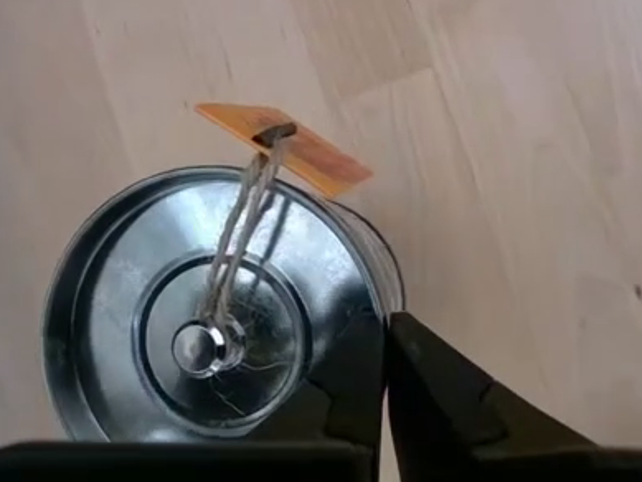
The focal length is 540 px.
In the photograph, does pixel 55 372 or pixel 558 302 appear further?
pixel 558 302

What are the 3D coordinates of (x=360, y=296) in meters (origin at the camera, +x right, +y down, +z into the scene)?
(0.009, 0.012, 0.120)

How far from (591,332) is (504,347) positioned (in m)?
0.034

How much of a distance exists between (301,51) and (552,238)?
0.131m

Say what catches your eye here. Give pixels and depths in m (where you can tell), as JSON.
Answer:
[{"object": "raised silvery holder", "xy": [210, 329], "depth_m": 0.121}, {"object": "orange tag", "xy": [284, 149]}]

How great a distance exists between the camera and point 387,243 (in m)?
0.224

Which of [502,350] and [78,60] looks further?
[78,60]

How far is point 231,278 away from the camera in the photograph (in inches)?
4.96

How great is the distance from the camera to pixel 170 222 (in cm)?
13.2

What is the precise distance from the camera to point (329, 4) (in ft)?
0.757

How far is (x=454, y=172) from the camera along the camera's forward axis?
0.220 metres

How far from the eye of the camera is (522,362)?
0.214 m

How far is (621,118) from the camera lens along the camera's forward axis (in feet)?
0.685

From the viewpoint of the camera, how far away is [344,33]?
0.752ft

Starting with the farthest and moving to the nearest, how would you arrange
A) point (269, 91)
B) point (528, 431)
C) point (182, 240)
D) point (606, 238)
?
point (269, 91) > point (606, 238) > point (182, 240) > point (528, 431)

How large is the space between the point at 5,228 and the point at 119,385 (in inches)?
6.50

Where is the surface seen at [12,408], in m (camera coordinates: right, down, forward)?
(-0.146, 0.079, 0.253)

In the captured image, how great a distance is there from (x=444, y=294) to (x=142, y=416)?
0.132 meters
